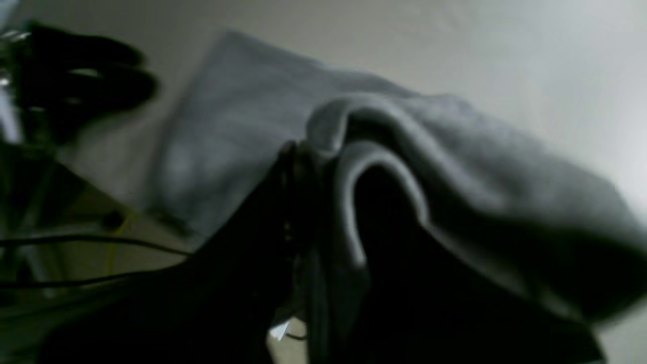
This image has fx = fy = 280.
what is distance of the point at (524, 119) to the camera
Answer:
215 mm.
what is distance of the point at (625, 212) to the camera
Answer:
189 mm.
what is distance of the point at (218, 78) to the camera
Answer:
271 mm.
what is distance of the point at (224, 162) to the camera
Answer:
261 mm.
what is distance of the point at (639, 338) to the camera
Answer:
185 mm.
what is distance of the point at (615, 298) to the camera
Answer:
177 mm.
